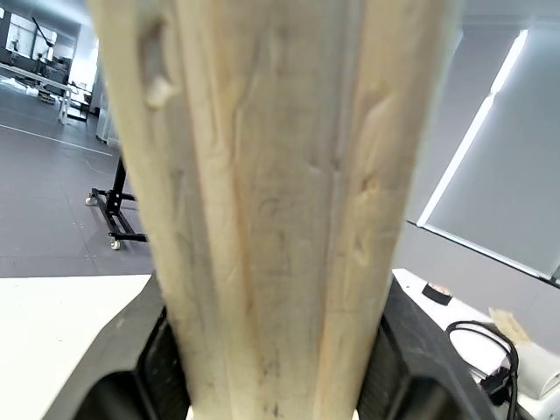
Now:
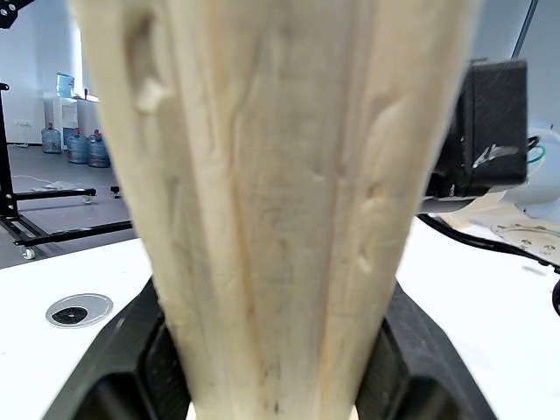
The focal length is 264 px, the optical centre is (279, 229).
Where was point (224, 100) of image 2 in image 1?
moved
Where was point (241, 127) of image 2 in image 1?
moved
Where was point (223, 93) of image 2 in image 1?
moved
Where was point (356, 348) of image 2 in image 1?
moved
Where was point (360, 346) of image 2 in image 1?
moved
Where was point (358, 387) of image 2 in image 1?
on the gripper
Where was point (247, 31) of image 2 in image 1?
moved
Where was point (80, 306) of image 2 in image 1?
hidden
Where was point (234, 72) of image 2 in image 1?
moved
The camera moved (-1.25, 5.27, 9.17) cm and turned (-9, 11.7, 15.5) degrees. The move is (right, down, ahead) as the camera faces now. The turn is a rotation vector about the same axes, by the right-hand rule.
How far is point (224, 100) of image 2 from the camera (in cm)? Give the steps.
In image 1: it moved, so can't triangulate
Estimated depth ≈ 3.6 cm
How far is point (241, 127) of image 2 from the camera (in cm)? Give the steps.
In image 1: it moved, so can't triangulate
Estimated depth ≈ 3.7 cm
